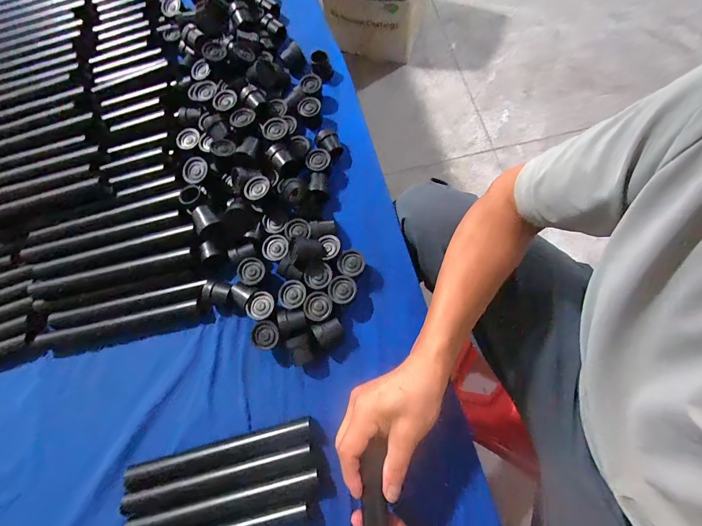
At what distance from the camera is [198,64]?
0.495 meters

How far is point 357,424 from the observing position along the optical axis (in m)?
0.294

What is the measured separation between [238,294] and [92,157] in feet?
0.958

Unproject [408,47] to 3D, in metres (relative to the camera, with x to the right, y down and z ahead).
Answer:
(0.225, -0.843, 1.237)

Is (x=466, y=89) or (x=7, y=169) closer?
(x=7, y=169)

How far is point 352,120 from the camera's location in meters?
0.489

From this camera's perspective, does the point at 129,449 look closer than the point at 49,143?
Yes

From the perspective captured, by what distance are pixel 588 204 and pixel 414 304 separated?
21.8 centimetres

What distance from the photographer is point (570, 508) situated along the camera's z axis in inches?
16.22

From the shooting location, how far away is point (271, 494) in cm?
34.9

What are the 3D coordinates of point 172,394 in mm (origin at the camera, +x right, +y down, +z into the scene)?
(-229, 168, 406)

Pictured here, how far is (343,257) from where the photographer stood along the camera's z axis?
0.405 meters

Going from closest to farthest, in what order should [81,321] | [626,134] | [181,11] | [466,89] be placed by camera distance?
[626,134]
[81,321]
[181,11]
[466,89]

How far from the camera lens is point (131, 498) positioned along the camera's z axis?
0.356 m

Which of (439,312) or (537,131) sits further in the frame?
(537,131)

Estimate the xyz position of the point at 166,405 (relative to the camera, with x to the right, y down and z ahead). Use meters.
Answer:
(-0.234, 0.180, 0.400)

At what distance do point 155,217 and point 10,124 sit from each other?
0.285 metres

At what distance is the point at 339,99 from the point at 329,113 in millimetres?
39

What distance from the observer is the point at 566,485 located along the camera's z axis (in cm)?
41.9

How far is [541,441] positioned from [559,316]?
0.582 ft

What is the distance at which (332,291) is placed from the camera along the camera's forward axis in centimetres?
39.3

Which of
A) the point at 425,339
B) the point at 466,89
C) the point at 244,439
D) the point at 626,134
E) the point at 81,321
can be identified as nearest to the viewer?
the point at 626,134

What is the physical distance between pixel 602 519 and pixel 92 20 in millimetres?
1077
